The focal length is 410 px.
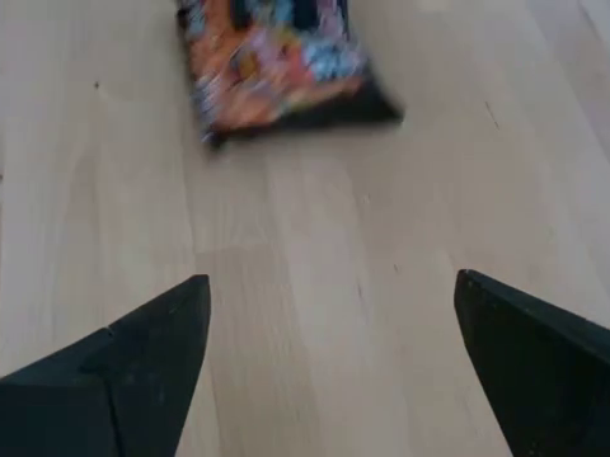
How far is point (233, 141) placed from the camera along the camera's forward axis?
23.9 cm

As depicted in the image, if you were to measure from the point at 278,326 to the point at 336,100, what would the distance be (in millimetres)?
139

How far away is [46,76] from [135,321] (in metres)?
0.224

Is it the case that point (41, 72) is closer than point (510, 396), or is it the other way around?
point (510, 396)

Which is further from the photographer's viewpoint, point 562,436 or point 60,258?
point 60,258

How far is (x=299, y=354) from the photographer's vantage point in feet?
0.661

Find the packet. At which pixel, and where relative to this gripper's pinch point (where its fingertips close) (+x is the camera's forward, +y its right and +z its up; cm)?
(272,57), offset (13.8, -2.6, 12.1)

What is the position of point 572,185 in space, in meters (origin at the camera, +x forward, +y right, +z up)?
(0.270, 0.171, 0.027)

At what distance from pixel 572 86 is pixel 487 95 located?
0.235ft

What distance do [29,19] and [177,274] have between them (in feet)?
0.623

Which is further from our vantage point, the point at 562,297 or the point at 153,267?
the point at 562,297

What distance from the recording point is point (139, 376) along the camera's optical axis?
67 mm

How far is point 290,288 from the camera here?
8.38 inches

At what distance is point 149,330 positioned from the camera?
0.241 ft

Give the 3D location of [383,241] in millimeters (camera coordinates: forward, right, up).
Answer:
(232, 43, -7)

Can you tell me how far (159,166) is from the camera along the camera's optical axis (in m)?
0.225

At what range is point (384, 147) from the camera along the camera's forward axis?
0.256m

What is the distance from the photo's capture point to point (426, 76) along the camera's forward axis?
11.14 inches
